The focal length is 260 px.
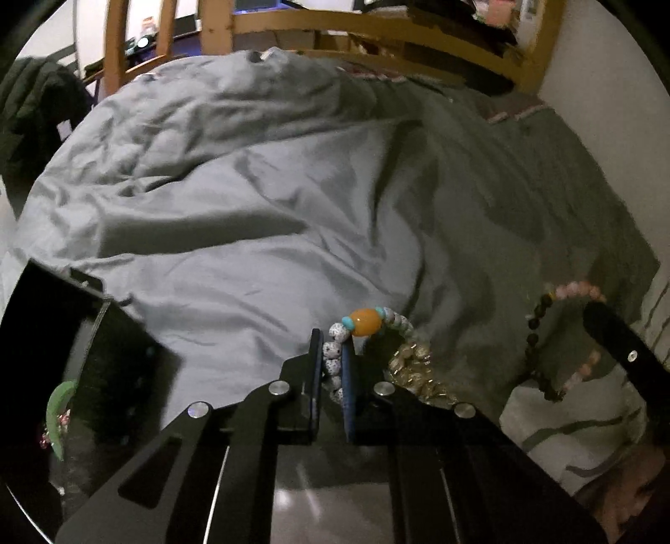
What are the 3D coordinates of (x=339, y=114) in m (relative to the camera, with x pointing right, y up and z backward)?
(0.010, 0.194, -0.263)

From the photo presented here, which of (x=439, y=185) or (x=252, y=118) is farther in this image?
(x=439, y=185)

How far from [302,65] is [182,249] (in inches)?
9.50

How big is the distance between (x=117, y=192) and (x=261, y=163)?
15.2 cm

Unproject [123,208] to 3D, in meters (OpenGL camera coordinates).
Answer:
(-0.173, 0.058, -0.157)

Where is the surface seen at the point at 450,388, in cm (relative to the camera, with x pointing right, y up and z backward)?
(7.5, -6.9, -14.0)

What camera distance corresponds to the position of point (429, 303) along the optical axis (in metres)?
0.166

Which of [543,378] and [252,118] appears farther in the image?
[252,118]

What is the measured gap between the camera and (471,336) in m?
0.159

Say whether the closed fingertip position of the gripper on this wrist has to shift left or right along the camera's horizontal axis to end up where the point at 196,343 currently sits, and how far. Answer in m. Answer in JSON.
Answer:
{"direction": "left", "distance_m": 0.085}

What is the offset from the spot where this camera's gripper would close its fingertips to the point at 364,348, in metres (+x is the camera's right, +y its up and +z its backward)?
(0.018, -0.003, -0.004)

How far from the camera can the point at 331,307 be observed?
15.3cm

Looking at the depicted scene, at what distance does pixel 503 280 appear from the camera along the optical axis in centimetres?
18.2

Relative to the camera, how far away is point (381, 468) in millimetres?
110

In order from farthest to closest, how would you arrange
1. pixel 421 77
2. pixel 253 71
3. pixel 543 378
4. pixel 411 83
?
pixel 421 77 → pixel 411 83 → pixel 253 71 → pixel 543 378

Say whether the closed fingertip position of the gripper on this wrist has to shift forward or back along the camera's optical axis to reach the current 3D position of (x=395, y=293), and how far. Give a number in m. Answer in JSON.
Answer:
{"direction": "forward", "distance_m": 0.028}

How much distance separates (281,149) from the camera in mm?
211

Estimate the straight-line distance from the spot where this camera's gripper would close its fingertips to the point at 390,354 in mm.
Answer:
34

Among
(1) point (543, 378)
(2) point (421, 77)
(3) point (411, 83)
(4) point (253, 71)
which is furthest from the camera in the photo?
(2) point (421, 77)

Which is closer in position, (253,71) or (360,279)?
(360,279)

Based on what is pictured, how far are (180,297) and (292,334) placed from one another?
0.270ft

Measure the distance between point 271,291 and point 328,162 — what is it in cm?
12.6

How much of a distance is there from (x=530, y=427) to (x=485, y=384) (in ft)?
0.162

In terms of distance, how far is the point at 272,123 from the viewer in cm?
22.2

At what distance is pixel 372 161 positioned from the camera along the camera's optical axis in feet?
0.718

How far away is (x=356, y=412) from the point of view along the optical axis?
0.232 ft

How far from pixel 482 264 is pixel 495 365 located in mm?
89
